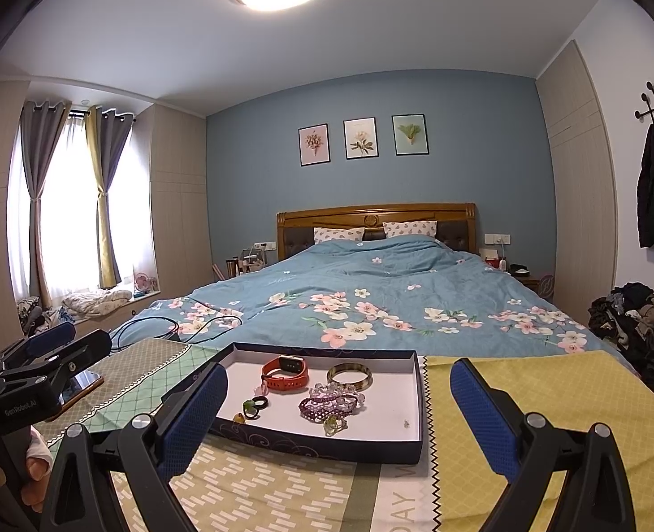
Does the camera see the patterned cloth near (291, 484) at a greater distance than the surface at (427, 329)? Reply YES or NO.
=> NO
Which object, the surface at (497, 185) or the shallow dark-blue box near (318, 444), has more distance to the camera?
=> surface at (497, 185)
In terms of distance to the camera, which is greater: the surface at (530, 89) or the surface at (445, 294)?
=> surface at (530, 89)
